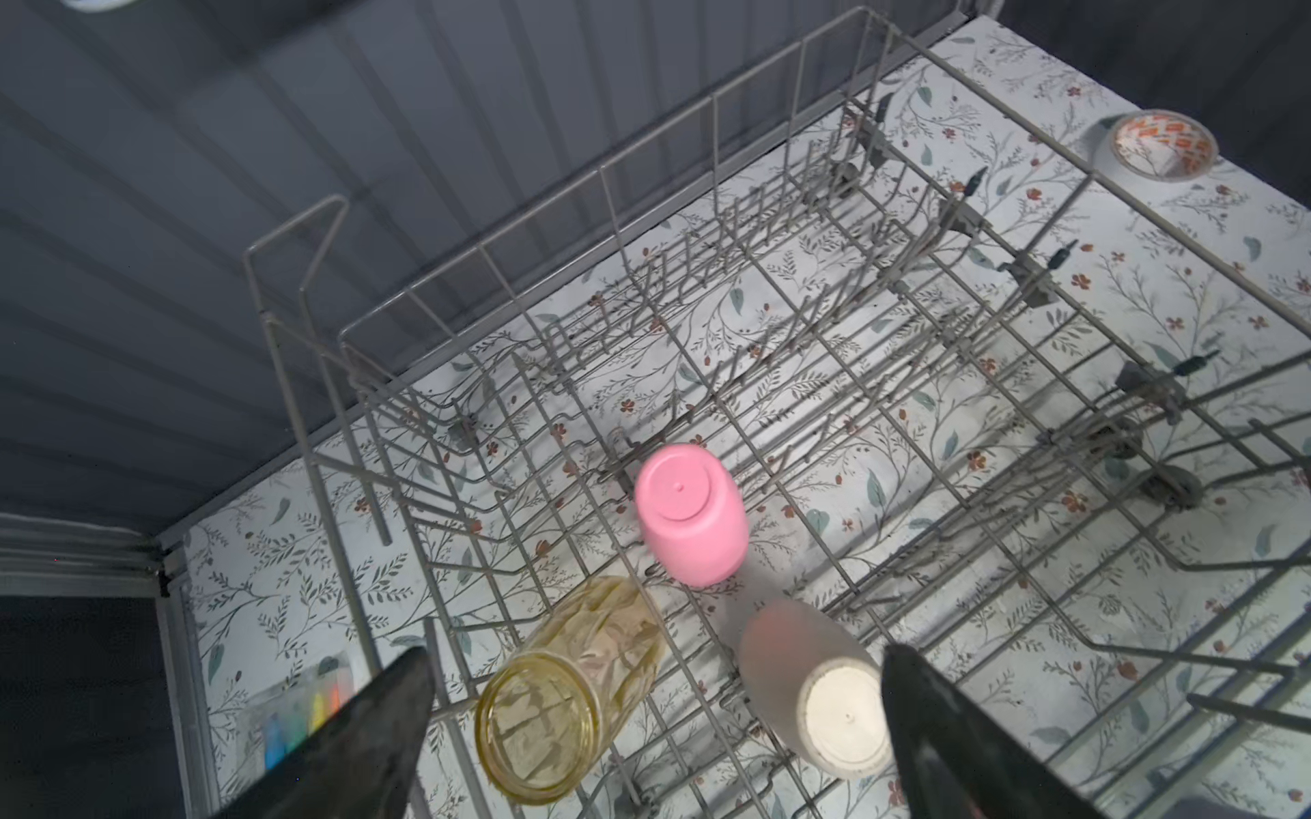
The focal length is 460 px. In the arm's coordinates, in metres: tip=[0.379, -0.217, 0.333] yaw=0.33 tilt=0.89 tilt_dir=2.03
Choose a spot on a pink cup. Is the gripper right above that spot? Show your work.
Pink cup: at (689, 499)
Going straight down, the gripper lands at: (714, 640)
Error right in the picture ≈ -0.005 m
Error up in the picture ≈ 0.076 m
Picture right, in the arm's axes = (cos(yaw), sin(yaw)) = (cos(0.33), sin(0.33)) = (0.946, 0.324)
Picture up, in the arm's axes = (-sin(yaw), cos(yaw)) = (-0.324, 0.946)
Move = error right * picture right + error up * picture up = -0.005 * (0.946, 0.324) + 0.076 * (-0.324, 0.946) = (-0.029, 0.070) m
Goal = tip + move = (0.379, -0.217) + (-0.029, 0.070) = (0.350, -0.147) m
Length of the move = sqrt((-0.029)^2 + 0.070^2) = 0.076 m
Lined up (within 0.02 m)? 0.076 >= 0.02, so no
